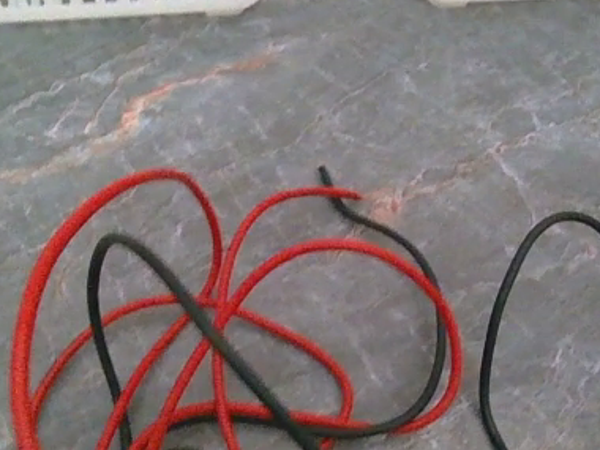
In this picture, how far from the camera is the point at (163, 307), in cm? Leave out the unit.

21.3

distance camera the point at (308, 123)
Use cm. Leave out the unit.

27.3

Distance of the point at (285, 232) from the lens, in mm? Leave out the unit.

237

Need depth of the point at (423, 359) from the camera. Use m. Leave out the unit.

0.210

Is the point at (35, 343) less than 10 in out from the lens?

yep

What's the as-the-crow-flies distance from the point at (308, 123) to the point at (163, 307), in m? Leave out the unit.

0.106

